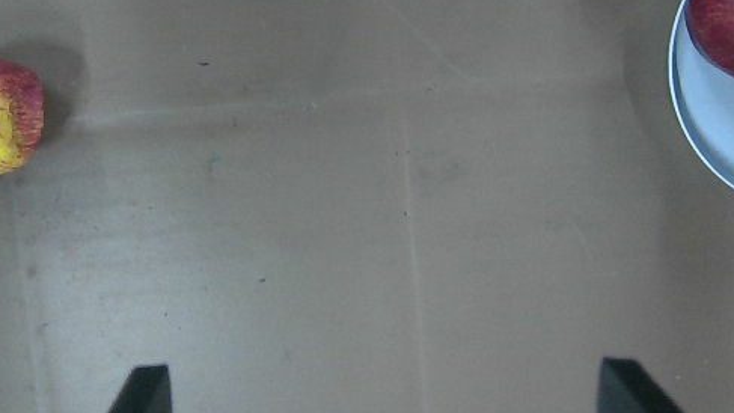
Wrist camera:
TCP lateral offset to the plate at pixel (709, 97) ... right by 213mm
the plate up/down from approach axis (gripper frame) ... up by 52mm
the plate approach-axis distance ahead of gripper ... 259mm
